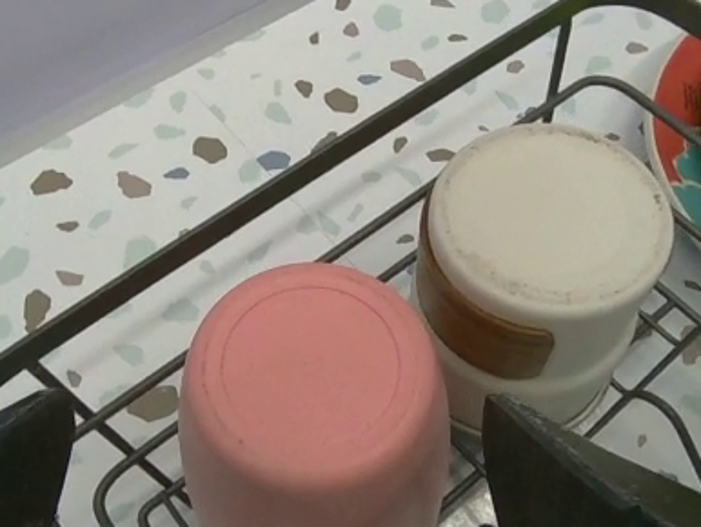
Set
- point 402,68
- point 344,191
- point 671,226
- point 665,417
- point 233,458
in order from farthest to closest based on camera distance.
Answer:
1. point 402,68
2. point 344,191
3. point 665,417
4. point 671,226
5. point 233,458

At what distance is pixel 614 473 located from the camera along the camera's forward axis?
0.100 m

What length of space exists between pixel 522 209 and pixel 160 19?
27.3 centimetres

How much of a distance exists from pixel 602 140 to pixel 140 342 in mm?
193

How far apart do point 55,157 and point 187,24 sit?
0.371ft

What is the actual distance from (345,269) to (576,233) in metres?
0.068

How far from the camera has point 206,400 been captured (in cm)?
14.2

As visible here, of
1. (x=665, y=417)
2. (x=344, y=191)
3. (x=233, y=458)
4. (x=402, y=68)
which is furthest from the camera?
(x=402, y=68)

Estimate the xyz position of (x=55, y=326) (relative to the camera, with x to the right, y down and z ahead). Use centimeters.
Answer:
(-7.2, 1.5, 16.9)

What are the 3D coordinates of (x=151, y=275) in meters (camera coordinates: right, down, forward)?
(-0.052, 0.003, 0.182)

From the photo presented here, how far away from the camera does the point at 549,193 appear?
7.72 inches

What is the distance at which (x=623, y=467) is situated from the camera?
4.05 inches

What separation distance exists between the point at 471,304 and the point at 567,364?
1.41 inches

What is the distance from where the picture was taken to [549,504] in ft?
0.361

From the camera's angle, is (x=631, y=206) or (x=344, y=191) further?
(x=344, y=191)

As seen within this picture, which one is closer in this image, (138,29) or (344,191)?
(344,191)

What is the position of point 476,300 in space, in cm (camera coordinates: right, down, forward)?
(3.3, 1.0, 18.8)

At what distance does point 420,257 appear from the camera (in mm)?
207

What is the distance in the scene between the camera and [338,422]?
5.46 inches

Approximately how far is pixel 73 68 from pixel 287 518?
304 millimetres

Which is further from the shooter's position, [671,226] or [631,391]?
[631,391]

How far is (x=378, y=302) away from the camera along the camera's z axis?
0.500 feet

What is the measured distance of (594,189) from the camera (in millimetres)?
196
